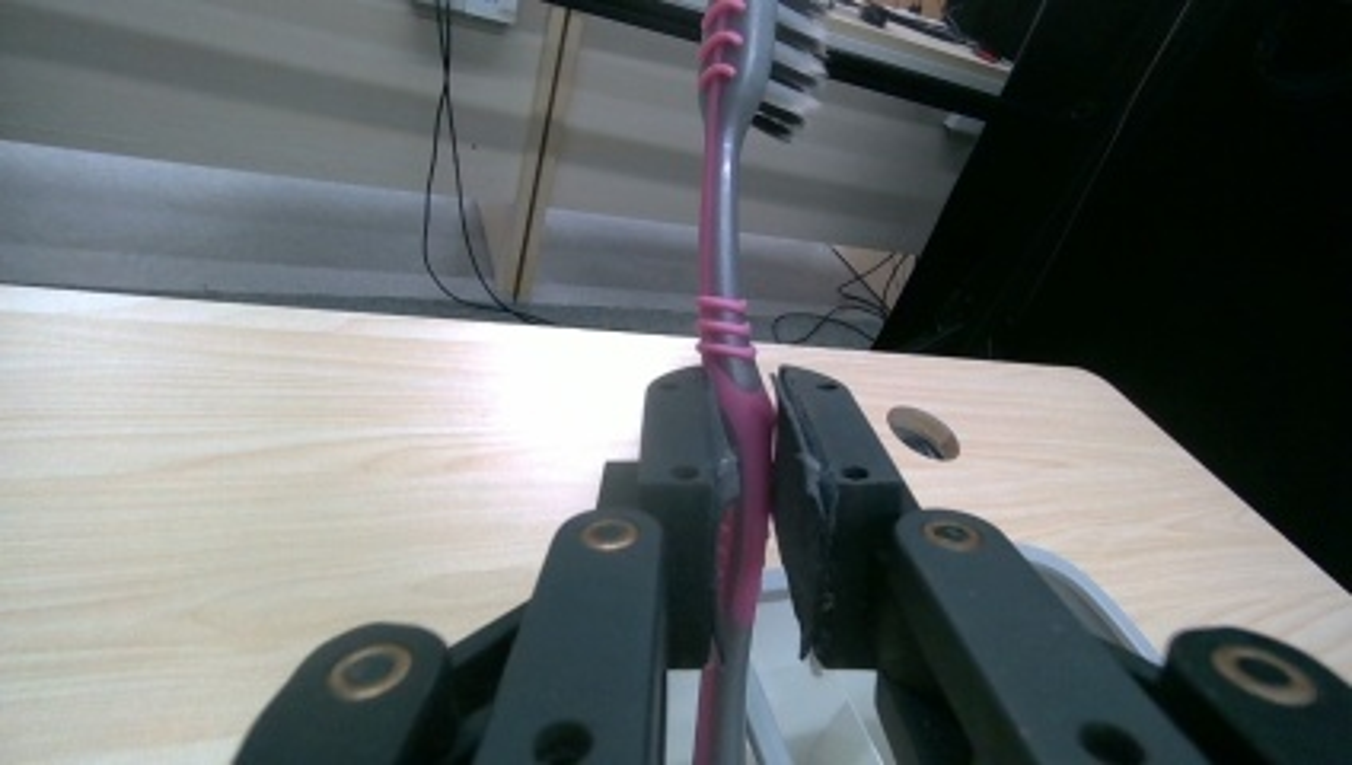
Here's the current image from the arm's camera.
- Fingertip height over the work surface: 6.4 inches
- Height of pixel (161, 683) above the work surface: 0.0 inches
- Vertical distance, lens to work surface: 9.2 inches
